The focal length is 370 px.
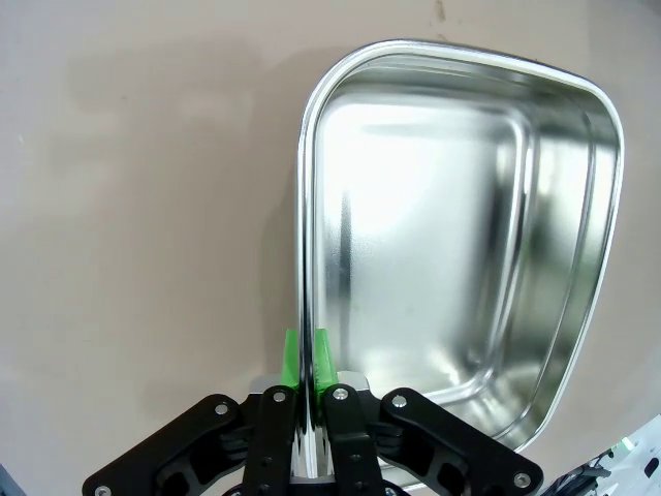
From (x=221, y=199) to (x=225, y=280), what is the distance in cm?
3.7

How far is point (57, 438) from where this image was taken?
183mm

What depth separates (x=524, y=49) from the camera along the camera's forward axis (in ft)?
0.468

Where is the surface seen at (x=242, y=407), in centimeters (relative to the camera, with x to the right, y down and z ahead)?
(-2.4, 4.5, 10.4)

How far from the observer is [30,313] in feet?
0.494

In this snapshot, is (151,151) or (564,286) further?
(564,286)

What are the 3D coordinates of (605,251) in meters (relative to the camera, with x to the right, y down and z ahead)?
(0.137, -0.002, 0.145)

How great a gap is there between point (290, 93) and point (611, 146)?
0.479 feet

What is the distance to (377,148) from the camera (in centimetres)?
15.6

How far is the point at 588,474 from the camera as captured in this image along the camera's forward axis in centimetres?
63.7

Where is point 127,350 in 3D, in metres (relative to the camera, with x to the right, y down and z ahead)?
(-0.098, 0.048, 0.168)

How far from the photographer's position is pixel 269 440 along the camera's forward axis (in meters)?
0.087

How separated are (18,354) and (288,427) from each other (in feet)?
0.579

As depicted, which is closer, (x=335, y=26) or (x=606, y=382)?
(x=335, y=26)

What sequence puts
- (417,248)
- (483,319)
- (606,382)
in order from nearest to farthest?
(417,248)
(483,319)
(606,382)

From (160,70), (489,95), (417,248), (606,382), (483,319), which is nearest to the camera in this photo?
(160,70)

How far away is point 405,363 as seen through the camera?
0.665ft

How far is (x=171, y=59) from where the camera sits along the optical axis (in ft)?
0.408

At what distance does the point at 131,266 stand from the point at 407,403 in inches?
4.99

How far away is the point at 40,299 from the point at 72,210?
5.3cm

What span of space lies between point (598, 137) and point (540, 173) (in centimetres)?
3.8

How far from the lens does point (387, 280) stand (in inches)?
7.14
